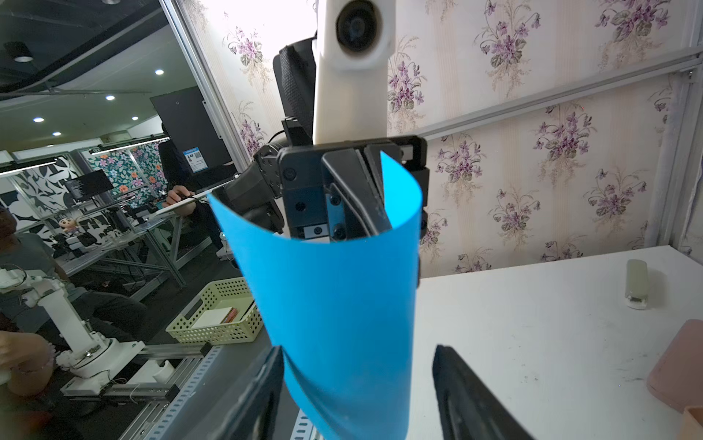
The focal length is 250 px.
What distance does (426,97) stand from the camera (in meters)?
0.588

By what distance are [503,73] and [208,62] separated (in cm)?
71.4

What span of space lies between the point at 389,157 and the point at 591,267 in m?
0.737

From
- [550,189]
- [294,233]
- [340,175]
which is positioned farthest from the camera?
[550,189]

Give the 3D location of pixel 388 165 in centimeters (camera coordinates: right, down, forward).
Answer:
(1.7, -2.5, 12.4)

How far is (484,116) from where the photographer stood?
1.855 ft

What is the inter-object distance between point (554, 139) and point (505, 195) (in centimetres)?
15.8

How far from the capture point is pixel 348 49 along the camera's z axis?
0.392 feet

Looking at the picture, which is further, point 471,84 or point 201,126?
point 201,126

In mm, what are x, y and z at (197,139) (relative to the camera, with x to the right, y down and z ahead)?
(-499, -235, 784)

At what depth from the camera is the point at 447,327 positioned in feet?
1.876

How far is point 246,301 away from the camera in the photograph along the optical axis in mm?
873

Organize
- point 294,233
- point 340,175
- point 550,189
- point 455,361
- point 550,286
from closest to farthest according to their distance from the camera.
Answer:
point 455,361 → point 340,175 → point 294,233 → point 550,286 → point 550,189

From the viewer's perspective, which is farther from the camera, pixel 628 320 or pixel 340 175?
pixel 628 320

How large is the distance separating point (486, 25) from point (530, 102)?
0.180 meters

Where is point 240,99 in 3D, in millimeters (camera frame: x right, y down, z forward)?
(-304, -296, 657)

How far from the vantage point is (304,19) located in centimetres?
55.9

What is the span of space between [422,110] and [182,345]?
0.952 metres

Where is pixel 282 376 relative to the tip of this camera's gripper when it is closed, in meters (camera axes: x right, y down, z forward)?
(-0.028, 0.007, 0.001)

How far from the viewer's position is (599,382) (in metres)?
0.399

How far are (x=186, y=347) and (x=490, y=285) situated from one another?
902mm

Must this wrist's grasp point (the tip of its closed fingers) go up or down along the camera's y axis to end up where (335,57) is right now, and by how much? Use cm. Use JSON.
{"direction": "up", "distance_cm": 12.4}

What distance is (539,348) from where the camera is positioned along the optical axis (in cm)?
47.2

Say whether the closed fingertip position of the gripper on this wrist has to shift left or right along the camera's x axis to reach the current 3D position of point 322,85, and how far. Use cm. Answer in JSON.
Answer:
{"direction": "left", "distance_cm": 1.8}

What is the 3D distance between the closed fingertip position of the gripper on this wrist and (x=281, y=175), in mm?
99

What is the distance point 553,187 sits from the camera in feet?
2.058

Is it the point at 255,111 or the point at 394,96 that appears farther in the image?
the point at 255,111
